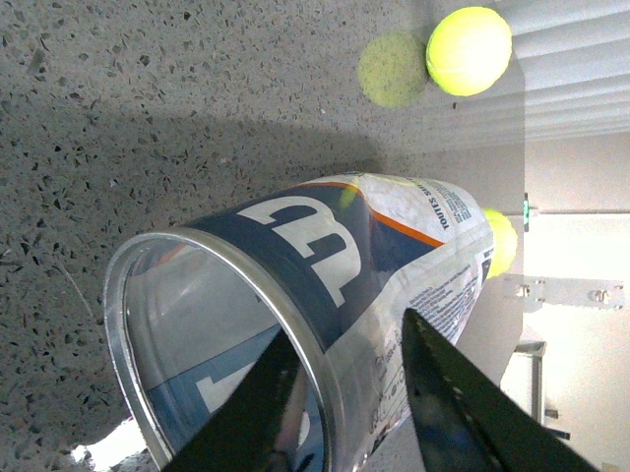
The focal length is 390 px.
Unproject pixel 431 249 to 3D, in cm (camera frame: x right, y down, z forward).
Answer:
(4.9, 0.3, 16.5)

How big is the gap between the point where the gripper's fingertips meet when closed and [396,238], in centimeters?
5.4

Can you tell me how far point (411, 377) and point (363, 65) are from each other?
0.680 ft

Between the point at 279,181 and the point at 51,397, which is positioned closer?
the point at 51,397

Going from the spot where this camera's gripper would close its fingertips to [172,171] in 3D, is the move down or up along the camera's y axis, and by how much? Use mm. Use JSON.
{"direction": "up", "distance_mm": 44}

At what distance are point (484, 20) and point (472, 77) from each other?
0.040 metres

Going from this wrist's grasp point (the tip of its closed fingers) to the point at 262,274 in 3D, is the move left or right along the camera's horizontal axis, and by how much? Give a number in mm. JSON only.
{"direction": "left", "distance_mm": 19}

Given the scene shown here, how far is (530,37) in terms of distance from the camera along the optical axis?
0.686 meters

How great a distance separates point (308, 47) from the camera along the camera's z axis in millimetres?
190

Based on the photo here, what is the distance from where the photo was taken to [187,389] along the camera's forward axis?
0.409 ft

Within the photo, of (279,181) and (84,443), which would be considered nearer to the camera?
(84,443)

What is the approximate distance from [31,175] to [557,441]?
12.0cm

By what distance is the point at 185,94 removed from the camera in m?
0.130

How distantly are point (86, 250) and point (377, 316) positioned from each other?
7.9 cm

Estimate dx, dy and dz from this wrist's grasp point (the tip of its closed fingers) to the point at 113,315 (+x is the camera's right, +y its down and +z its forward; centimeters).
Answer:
(-6.5, -0.1, 0.8)

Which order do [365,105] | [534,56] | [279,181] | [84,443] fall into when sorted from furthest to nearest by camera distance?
1. [534,56]
2. [365,105]
3. [279,181]
4. [84,443]

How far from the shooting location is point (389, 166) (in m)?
0.277

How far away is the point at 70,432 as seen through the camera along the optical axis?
10.0 cm

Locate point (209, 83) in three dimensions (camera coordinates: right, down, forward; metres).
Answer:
(-0.037, -0.056, 0.138)

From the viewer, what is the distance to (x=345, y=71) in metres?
0.222

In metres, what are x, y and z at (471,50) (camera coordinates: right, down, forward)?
(0.119, -0.146, 0.297)

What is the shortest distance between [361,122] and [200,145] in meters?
0.131

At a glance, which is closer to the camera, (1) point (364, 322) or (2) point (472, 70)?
(1) point (364, 322)

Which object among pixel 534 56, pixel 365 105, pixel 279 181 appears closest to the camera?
pixel 279 181

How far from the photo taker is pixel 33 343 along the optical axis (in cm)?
9.4

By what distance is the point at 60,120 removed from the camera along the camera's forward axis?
0.098m

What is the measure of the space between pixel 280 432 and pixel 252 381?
0.039 ft
